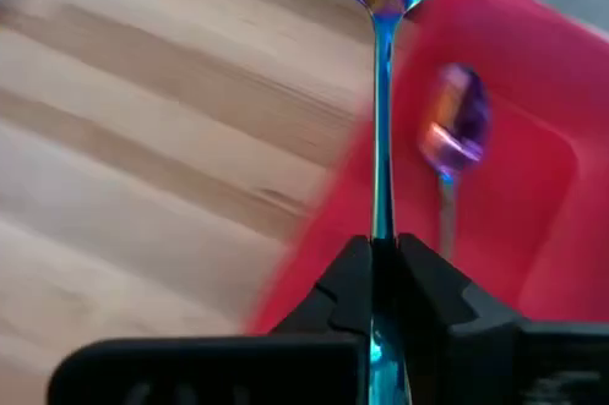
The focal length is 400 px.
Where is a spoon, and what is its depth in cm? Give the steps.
Pixel: (456, 129)
Endpoints: (421, 152), (470, 167)
Size in pixels = sqrt((470 - 421)^2 + (167 - 152)^2) = 51 px
Actual size: about 2.5 cm
Depth = focal length * actual size / size in pixels = 400 * 2.5 / 51 = 19.6 cm
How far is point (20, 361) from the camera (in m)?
0.189
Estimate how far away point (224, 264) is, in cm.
20.2
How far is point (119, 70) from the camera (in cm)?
21.0
